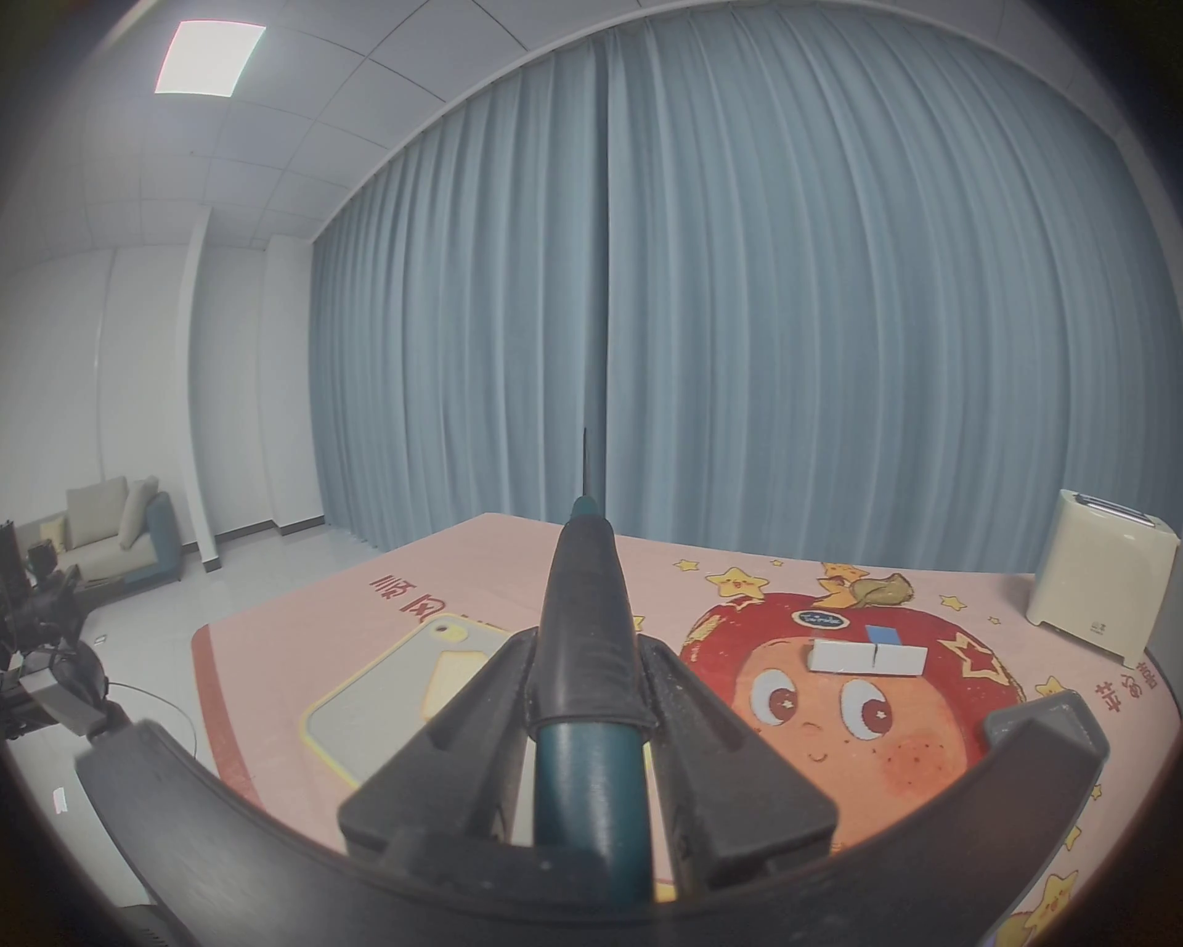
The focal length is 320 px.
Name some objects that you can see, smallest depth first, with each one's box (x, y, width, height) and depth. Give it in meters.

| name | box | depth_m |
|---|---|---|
| white rectangular block | [807, 639, 69, 35] | 0.223 |
| blue curtain | [310, 44, 296, 504] | 1.369 |

